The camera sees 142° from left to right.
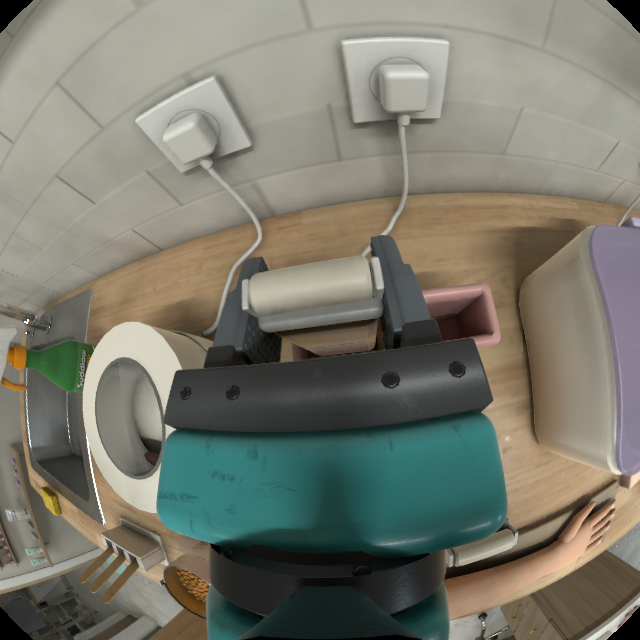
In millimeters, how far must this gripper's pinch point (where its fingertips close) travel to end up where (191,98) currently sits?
186

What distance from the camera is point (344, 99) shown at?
165 millimetres

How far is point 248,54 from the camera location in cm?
11.3

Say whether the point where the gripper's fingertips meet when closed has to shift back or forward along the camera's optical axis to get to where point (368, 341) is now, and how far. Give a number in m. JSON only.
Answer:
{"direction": "forward", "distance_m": 0.022}

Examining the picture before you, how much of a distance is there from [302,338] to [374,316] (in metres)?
0.04

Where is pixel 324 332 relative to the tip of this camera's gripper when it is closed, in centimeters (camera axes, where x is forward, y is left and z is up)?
(-1.8, 0.0, -2.8)

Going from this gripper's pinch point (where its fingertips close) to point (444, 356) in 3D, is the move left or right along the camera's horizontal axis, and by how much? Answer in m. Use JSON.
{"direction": "right", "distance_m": 0.031}

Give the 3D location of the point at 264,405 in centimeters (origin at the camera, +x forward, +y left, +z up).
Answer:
(6.4, 1.5, -2.2)

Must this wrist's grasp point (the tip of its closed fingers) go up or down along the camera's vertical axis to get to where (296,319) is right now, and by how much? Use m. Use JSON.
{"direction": "down", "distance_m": 0.023}

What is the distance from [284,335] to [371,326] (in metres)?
0.04

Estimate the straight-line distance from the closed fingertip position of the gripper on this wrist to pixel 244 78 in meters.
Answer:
0.18

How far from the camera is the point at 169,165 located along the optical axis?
8.13 inches

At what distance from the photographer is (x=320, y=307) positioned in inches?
3.55

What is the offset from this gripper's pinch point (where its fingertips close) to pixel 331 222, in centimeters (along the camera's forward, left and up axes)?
(18.1, -1.3, 10.0)

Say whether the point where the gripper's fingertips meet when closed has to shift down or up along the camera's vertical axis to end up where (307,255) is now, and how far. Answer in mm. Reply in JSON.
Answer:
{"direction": "up", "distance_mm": 55}

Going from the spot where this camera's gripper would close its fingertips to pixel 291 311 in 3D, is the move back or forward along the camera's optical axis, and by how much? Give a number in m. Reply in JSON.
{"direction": "back", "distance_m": 0.039}

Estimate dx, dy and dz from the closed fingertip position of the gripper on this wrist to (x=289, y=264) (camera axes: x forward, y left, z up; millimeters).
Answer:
(178, 38, 44)

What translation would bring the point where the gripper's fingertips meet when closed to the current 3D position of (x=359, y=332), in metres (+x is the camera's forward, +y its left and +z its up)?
(-0.010, -0.017, -0.029)

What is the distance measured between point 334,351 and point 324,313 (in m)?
0.09

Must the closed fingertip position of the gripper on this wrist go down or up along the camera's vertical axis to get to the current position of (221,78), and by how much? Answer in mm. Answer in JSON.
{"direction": "up", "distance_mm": 166}
